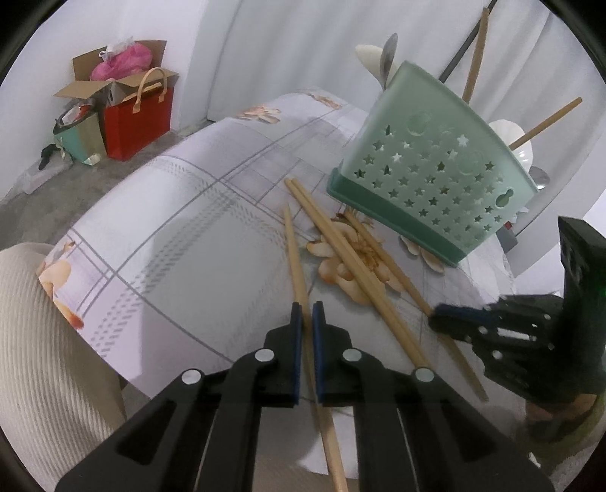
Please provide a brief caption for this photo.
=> Gripper over wooden chopsticks on a patterned tablecloth
Pick the nearer of the surface at (x=442, y=181) and the point at (x=171, y=235).
=> the point at (x=171, y=235)
Which one's further back, the surface at (x=282, y=268) or the green caddy at (x=436, y=182)?
=> the green caddy at (x=436, y=182)
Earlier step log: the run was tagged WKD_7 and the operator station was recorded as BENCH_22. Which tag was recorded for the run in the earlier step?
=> WKD_7
Find the real distance, not the image one, between the green caddy at (x=436, y=182) and the point at (x=171, y=235). Answer in cm.
=> about 21.5 cm
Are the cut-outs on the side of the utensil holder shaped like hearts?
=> No, most of the cut-outs on the utensil holder are shaped like stars.
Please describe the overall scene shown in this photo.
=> A black gripper reaches over a table covered with a pale, flower-patterned cloth, on which several long wooden sticks resembling chopsticks are lying. A green perforated holder containing utensils stands nearby, with another black gripper at the right. In the background, a red bag and an open cardboard box rest on the floor near a white wall.
